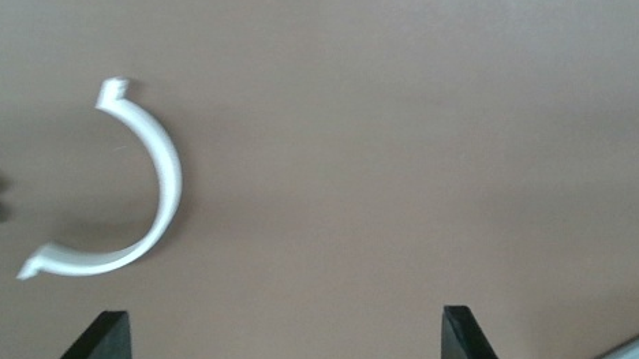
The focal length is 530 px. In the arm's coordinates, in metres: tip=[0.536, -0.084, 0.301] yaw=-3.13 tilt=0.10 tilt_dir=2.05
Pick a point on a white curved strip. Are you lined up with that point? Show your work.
White curved strip: at (55, 258)
Going straight down, the gripper lands at: (294, 127)
Gap right in the image ≈ -0.218 m
Gap up in the image ≈ -0.110 m
Image right, in the arm's axes = (cos(yaw), sin(yaw)) = (cos(-3.13), sin(-3.13)) = (-1.000, -0.012)
Image up, in the arm's axes = (-sin(yaw), cos(yaw)) = (0.012, -1.000)
Move = gap right × image right + gap up × image up = -0.218 × (-1.000, -0.012) + (-0.110) × (0.012, -1.000) = (0.217, 0.113) m
New position = tip + move = (0.536, -0.084) + (0.217, 0.113) = (0.753, 0.029) m
Length of the move = √(0.217² + 0.113²) = 0.245 m
Lined up (within 0.02 m)? 0.245 ≥ 0.02, so no
